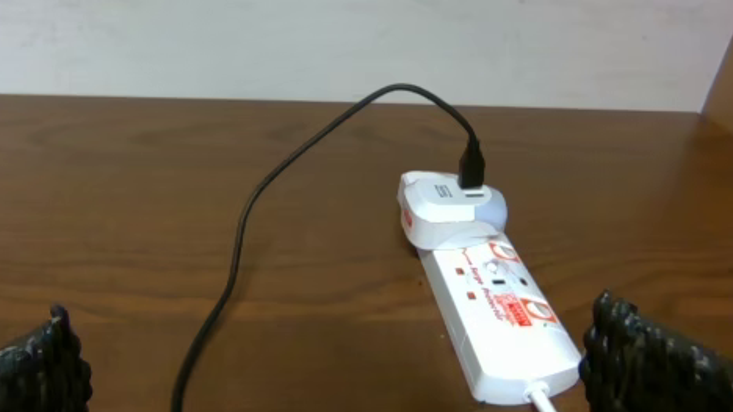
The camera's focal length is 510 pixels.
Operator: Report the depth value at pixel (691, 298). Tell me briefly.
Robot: The range from the camera to pixel (691, 298) is 381 millimetres.
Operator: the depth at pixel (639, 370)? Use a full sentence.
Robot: Relative to the camera, pixel (639, 370) sits at a depth of 82 millimetres.
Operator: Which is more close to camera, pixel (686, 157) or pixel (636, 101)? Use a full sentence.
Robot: In this photo, of pixel (686, 157) and pixel (636, 101), the one closer to the camera is pixel (686, 157).
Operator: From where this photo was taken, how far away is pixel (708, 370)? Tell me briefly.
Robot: Looking through the camera, pixel (708, 370) is about 72 millimetres away.
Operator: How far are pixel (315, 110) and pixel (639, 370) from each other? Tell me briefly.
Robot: As the crow flies, pixel (315, 110) to pixel (639, 370) is 532 millimetres.
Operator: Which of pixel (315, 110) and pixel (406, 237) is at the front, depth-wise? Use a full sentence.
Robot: Between pixel (315, 110) and pixel (406, 237), the lens is nearest to pixel (406, 237).
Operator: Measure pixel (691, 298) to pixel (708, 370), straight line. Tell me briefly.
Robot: The distance of pixel (691, 298) from pixel (708, 370) is about 361 millimetres.
